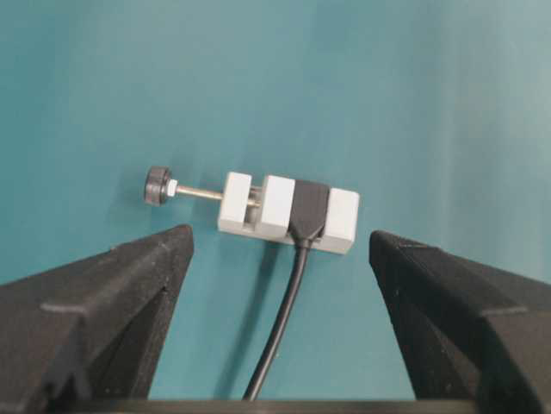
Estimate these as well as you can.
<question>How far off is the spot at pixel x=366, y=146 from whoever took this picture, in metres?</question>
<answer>around 0.309 metres</answer>
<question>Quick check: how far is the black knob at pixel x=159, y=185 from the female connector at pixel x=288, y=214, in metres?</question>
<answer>around 0.063 metres</answer>
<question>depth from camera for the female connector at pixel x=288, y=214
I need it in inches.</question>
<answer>around 10.3 inches</answer>
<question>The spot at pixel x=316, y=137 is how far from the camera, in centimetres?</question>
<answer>around 30.7 centimetres</answer>
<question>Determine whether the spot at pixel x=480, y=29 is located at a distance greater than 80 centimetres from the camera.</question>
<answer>no</answer>
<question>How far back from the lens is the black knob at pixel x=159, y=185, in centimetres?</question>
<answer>around 26.0 centimetres</answer>
